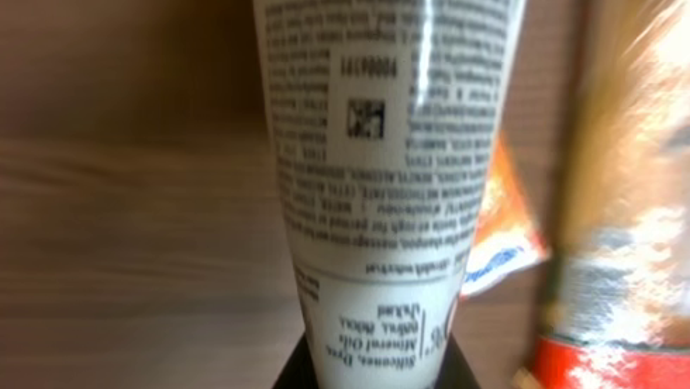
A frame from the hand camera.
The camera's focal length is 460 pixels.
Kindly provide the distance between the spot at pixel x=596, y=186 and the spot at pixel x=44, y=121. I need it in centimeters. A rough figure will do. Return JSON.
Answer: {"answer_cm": 22}
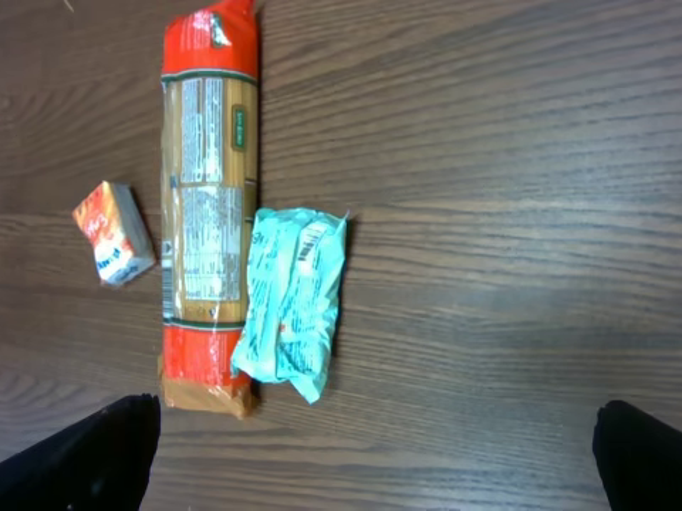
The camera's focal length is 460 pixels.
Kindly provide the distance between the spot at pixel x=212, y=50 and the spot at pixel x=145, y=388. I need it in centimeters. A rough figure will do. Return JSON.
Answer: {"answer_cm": 28}
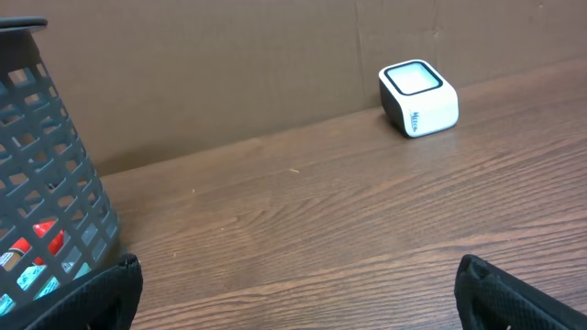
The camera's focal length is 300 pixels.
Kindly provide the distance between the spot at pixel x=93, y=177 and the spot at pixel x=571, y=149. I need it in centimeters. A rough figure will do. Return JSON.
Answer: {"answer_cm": 58}
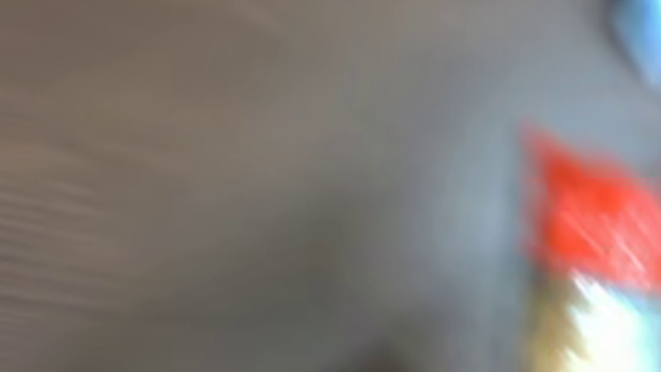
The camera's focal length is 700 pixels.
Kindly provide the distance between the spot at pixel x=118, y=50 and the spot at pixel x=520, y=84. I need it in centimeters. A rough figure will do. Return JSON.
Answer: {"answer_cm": 21}
